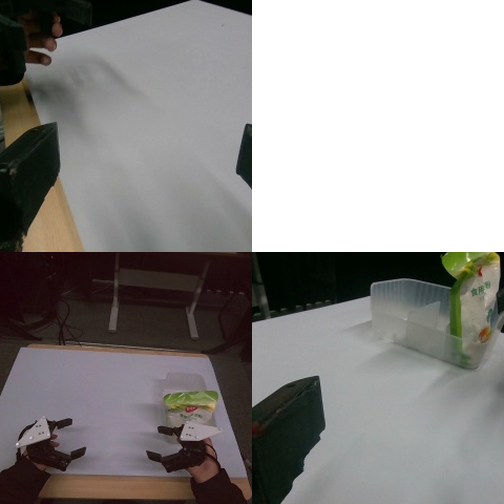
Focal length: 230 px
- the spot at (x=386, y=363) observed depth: 36 cm
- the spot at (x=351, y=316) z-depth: 54 cm
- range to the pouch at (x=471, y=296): 32 cm
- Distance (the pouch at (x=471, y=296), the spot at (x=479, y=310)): 3 cm
